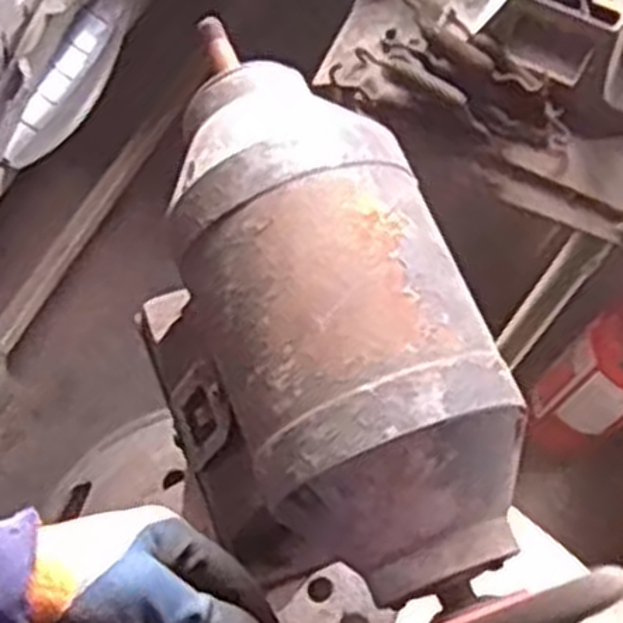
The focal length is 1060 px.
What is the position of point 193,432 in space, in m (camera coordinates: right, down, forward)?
(-0.067, 0.069, 0.597)

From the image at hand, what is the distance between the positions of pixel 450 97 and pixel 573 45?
4.43 inches

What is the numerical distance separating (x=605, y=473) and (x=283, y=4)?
3.229 feet

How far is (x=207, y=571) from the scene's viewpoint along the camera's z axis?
491mm

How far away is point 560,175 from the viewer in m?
0.88

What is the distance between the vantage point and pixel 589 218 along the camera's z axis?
2.916 feet

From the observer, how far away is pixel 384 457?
1.439 ft

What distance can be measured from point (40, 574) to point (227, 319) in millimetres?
139

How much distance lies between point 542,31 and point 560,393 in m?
0.73

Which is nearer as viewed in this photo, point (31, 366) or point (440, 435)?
point (440, 435)

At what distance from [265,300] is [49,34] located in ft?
3.16

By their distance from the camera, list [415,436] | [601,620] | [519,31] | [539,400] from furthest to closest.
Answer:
[539,400]
[601,620]
[519,31]
[415,436]

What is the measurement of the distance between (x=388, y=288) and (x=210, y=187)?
0.317 ft

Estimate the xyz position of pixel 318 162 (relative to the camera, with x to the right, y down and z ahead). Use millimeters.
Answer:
(3, -68, 481)

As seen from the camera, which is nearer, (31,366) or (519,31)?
(519,31)

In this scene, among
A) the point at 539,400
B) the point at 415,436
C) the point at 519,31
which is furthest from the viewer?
the point at 539,400

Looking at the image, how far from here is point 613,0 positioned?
34.80 inches

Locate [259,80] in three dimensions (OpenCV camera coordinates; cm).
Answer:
(-2.7, -11.7, 53.6)

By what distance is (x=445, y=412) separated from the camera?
44.2 cm

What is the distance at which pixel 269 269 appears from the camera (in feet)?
1.54

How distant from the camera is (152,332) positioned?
630 mm

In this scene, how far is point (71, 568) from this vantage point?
0.45m

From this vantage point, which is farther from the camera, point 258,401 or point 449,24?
point 449,24
